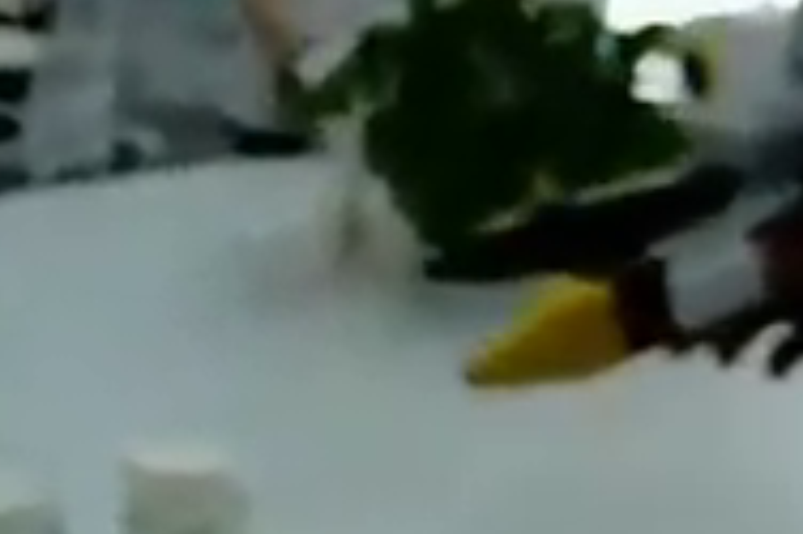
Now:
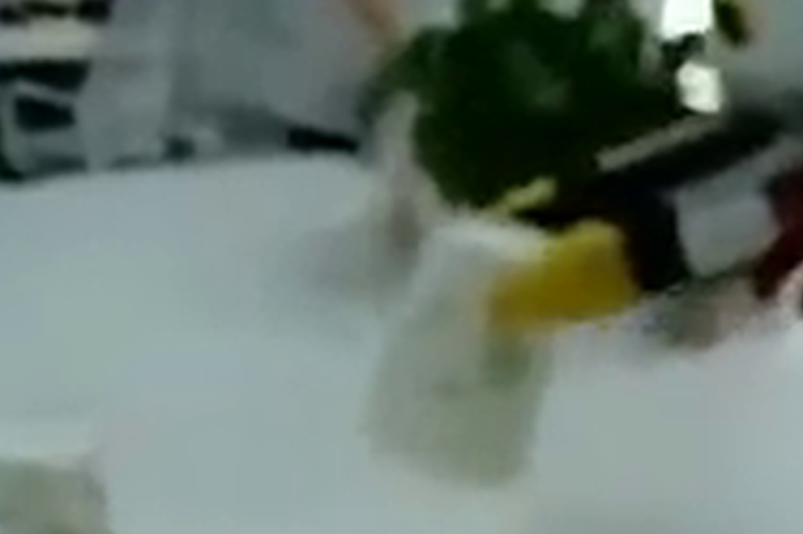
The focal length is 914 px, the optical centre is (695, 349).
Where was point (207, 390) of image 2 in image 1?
[161, 416]
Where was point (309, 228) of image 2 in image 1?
[262, 235]
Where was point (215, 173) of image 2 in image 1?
[165, 182]
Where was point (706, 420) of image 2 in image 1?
[678, 425]
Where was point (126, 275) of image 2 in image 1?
[73, 294]
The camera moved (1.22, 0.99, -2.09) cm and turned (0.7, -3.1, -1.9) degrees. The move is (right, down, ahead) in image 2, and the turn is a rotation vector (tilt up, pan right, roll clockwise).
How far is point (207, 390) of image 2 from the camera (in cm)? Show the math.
Same point in image 1: (161, 416)
Lens distortion: too large to triangulate
Estimated depth ≈ 54.2 cm
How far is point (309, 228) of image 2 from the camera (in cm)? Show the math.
Same point in image 1: (262, 235)
Lens distortion: too large to triangulate
Estimated depth ≈ 92.5 cm
